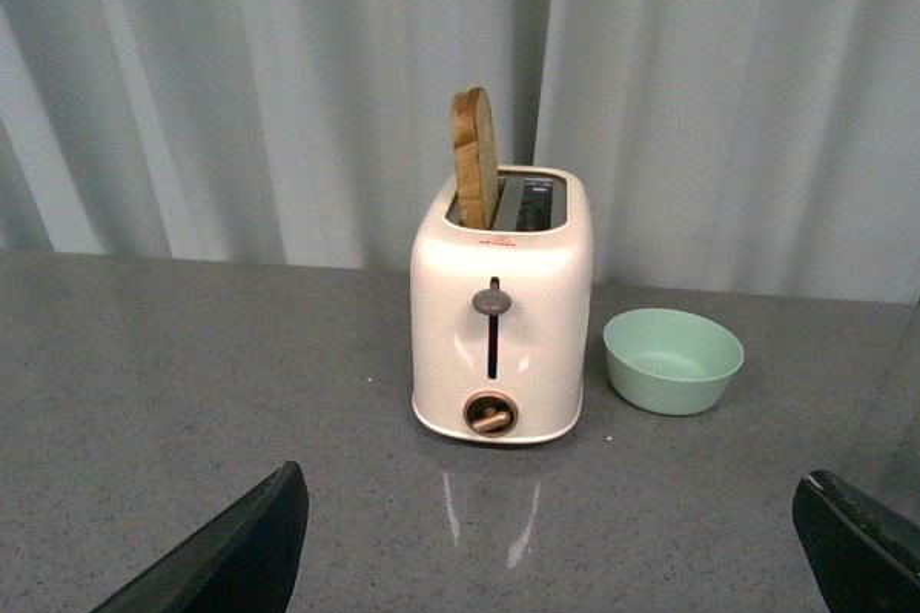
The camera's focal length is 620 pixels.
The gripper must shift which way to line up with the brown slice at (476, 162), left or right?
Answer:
left
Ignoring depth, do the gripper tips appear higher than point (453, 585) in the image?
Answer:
yes
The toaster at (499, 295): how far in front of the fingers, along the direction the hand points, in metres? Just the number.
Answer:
0.272
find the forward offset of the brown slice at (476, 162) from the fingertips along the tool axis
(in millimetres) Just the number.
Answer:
368
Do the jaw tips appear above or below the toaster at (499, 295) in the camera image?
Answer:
below
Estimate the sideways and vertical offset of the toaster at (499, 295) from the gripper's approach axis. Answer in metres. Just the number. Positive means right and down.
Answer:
[-0.003, 0.087]
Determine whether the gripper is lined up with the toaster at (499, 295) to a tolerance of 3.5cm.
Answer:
no
